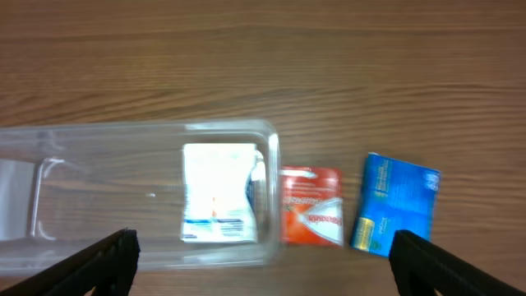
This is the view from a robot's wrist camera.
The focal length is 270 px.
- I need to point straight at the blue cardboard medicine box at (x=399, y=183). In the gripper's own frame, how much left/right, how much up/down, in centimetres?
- Right: 16.1 cm; down: 9.7 cm.
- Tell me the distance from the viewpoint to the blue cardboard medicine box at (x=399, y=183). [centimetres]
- About 31.1 cm.
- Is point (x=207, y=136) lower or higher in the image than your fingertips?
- Higher.
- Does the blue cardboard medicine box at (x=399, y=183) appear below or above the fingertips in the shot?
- Above.
